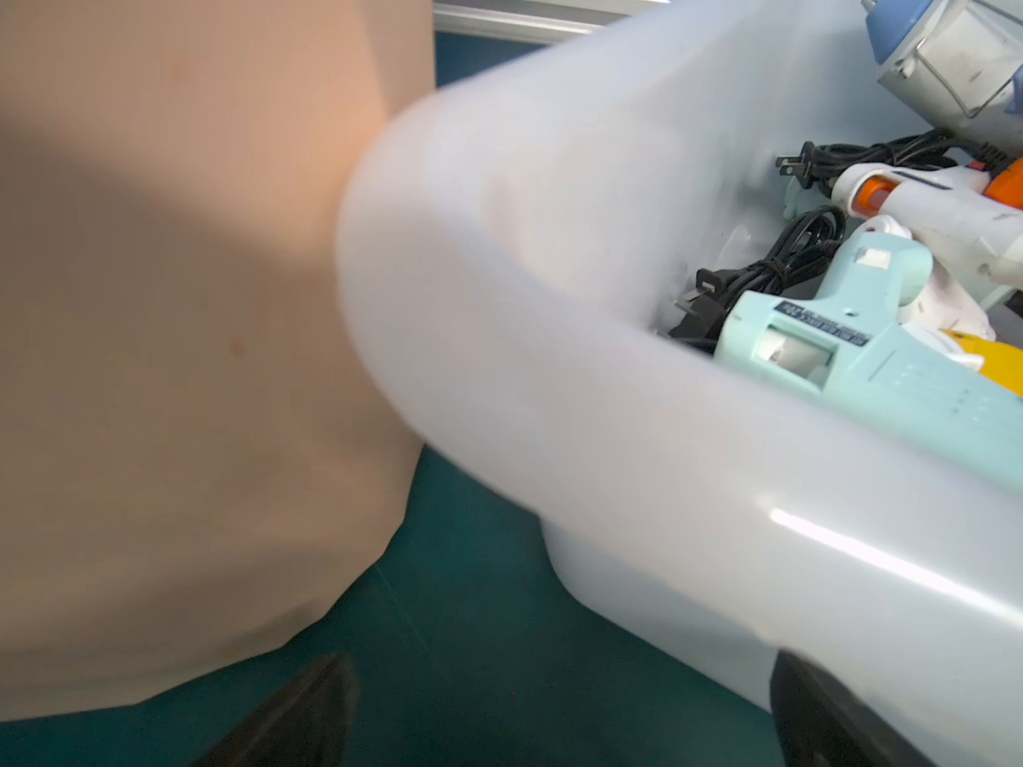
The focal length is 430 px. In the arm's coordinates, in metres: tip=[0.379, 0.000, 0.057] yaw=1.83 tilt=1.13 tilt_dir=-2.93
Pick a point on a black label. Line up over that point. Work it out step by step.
Black label: at (791, 310)
Spot straight below the gripper: (552, 688)
Gap right in the image ~ 0.065 m
Gap up in the image ~ 0.085 m
Image right, in the arm's axes = (cos(yaw), sin(yaw)) = (cos(1.83), sin(1.83)) = (-0.256, 0.967)
Image up, in the arm's axes = (-sin(yaw), cos(yaw)) = (-0.967, -0.256)
Move = gap right * image right + gap up * image up = 0.065 * (-0.256, 0.967) + 0.085 * (-0.967, -0.256) = (-0.099, 0.041) m
Goal = tip + move = (0.379, 0.000) + (-0.099, 0.041) = (0.280, 0.041) m
Length of the move = sqrt((-0.099)**2 + 0.041**2) = 0.107 m
Lined up before moving (within 0.02 m)? 0.107 >= 0.02, so no
